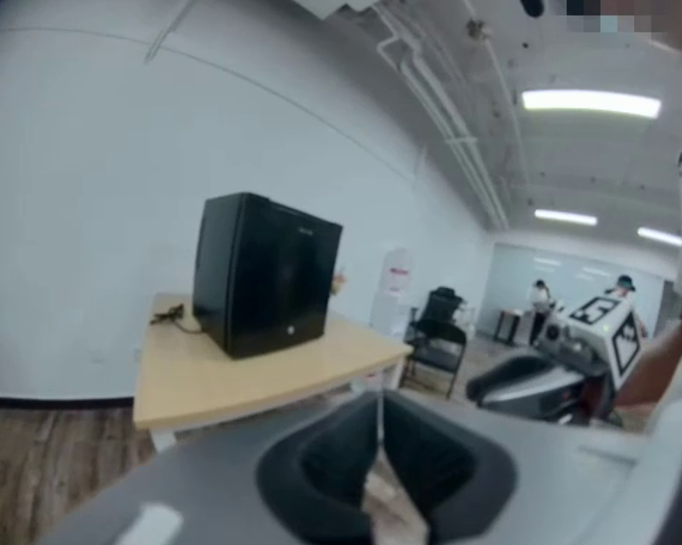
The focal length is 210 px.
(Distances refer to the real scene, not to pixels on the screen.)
distance point (220,323) to point (283,186): 3.6 feet
farther from viewpoint point (280,392) vs point (220,323): Point (220,323)
camera-to-point (220,188) distance: 3.9 feet
d(point (352,190), point (220,188)): 3.5 feet
camera depth of point (547,231): 11.4 feet
d(point (274,108), point (280,392)): 5.4 feet
